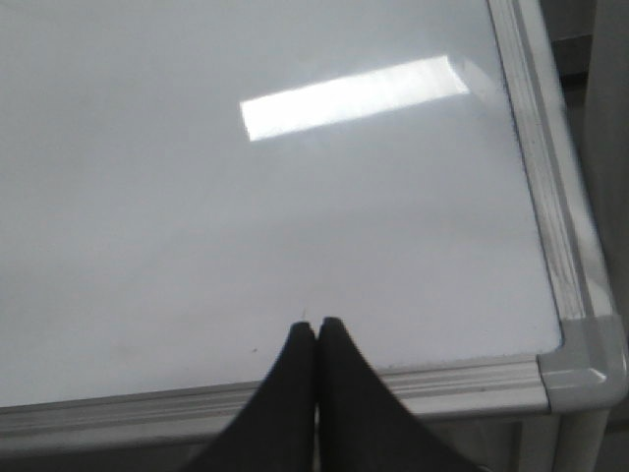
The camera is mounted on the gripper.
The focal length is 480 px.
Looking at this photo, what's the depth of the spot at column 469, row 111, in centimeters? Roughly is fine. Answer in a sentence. The z-distance from the camera to the spot at column 469, row 111 is 21 cm.
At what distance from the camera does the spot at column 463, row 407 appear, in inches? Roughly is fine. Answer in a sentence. Seen from the camera, the spot at column 463, row 407 lies at a depth of 7 in.
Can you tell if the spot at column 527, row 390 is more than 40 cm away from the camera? No
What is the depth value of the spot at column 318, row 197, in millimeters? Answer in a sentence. The spot at column 318, row 197 sits 211 mm from the camera.
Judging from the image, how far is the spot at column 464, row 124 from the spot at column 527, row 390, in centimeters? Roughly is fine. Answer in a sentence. From the spot at column 464, row 124 to the spot at column 527, row 390 it is 11 cm.
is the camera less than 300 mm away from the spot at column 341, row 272 Yes
